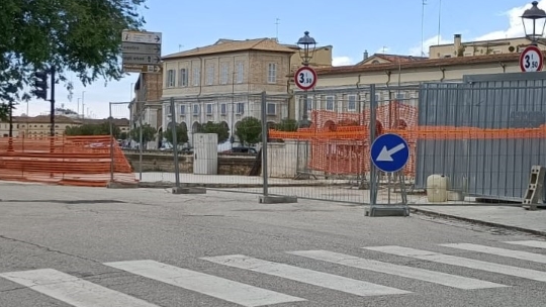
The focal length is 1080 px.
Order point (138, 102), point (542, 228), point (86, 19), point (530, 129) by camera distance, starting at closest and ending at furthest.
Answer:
1. point (542, 228)
2. point (530, 129)
3. point (138, 102)
4. point (86, 19)

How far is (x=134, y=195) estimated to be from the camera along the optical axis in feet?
74.9

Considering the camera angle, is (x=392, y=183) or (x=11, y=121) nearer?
(x=392, y=183)

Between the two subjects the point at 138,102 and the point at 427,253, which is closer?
the point at 427,253

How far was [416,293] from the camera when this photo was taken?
9.24m

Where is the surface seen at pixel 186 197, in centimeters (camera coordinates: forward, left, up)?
(2214, 178, -90)

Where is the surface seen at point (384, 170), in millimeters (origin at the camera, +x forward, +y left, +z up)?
(16878, -1722, -253)

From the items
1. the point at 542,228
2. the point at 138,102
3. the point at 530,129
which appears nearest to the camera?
the point at 542,228

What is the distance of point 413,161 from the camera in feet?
73.6

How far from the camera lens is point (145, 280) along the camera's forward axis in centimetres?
977

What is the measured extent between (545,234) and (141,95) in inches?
657

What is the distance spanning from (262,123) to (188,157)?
473 inches

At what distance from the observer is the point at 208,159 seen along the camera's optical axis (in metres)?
32.4

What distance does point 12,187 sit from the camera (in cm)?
2656

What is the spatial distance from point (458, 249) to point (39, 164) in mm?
19468

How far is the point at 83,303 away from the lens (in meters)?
8.56

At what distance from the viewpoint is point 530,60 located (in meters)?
21.8

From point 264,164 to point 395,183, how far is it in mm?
3445

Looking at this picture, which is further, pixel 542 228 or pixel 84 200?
pixel 84 200

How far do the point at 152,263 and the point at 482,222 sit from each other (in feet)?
23.8

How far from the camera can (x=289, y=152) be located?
83.6 feet

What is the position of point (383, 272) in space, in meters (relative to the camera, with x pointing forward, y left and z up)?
(10.56, -1.06, -1.14)

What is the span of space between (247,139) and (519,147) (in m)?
38.4
